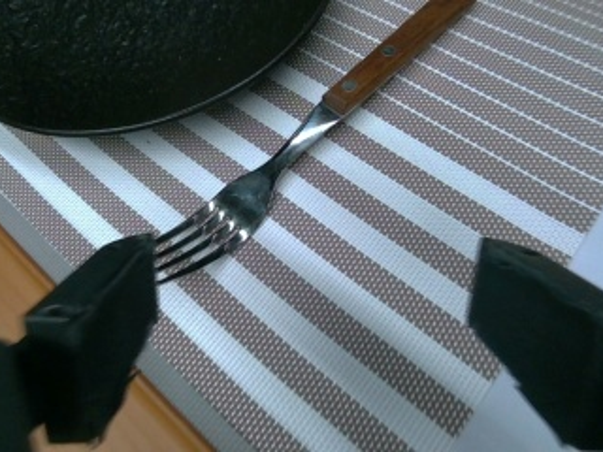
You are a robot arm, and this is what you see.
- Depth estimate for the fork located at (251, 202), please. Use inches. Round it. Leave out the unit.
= 7
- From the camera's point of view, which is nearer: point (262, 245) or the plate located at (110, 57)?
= point (262, 245)
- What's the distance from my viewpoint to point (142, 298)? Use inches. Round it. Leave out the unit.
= 3
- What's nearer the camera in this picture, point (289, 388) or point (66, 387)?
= point (66, 387)
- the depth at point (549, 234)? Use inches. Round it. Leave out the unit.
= 6
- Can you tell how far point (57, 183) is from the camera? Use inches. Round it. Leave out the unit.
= 7
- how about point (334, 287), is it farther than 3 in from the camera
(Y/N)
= Y
